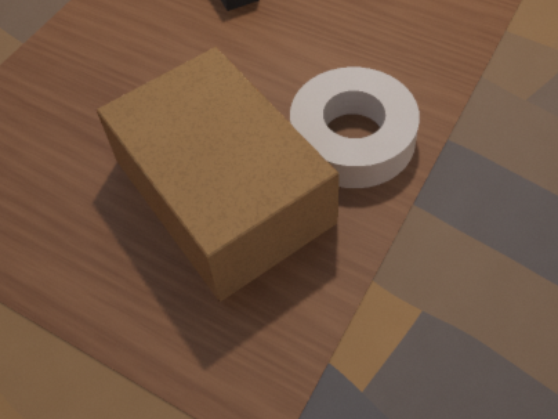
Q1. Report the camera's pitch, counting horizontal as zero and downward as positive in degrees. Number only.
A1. 58

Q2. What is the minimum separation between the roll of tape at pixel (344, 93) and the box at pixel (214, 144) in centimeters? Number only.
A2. 0.7

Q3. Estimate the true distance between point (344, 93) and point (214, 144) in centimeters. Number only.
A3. 8.4

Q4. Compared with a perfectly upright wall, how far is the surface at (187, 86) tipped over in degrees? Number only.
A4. 90

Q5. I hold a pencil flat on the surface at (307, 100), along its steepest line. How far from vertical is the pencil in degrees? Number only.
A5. 90

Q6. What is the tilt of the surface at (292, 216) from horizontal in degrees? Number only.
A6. 90

